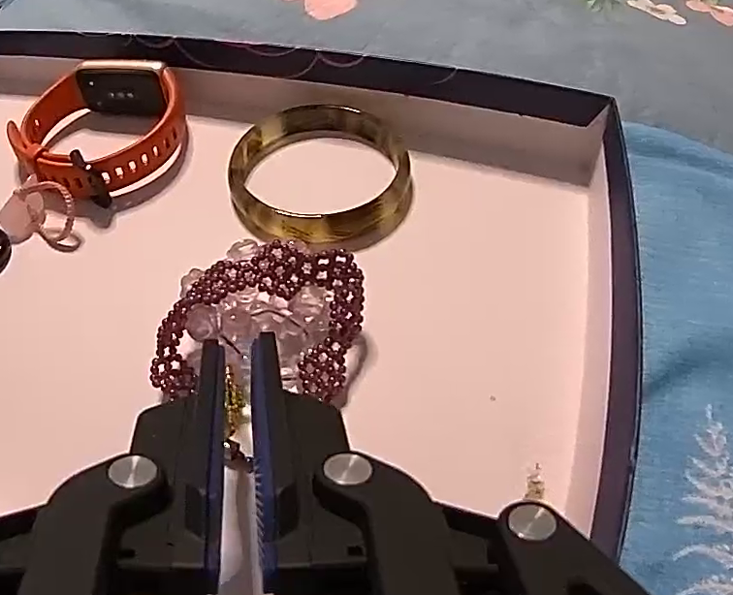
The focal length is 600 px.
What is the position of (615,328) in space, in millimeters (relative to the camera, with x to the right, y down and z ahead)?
(66, 10, 149)

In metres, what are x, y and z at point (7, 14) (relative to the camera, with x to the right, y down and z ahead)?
(-0.318, -0.254, 0.421)

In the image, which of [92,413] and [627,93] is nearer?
[92,413]

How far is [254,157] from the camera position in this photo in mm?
207

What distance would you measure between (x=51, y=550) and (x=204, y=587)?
20mm

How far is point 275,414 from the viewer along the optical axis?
9.8 centimetres

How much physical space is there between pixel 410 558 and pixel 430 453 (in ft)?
0.266

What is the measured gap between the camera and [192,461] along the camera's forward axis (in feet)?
0.278

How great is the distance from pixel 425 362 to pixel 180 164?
11.7cm

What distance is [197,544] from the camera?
71 millimetres

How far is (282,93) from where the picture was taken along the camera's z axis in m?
0.214

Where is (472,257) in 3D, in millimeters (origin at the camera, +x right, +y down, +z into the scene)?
(33, -12, 185)

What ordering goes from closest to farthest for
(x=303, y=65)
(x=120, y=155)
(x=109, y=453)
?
(x=109, y=453) → (x=120, y=155) → (x=303, y=65)

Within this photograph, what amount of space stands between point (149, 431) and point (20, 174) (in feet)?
0.551

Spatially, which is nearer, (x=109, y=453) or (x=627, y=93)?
(x=109, y=453)

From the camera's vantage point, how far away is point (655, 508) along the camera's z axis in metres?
0.138

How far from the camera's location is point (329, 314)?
15.2 cm

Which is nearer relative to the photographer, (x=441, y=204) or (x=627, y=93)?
(x=441, y=204)

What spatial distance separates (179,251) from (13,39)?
0.506 ft

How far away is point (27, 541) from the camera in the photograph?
0.067m

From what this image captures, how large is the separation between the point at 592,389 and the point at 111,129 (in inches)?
7.94

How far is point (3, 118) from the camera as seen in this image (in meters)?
0.227

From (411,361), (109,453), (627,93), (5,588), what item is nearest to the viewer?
(5,588)
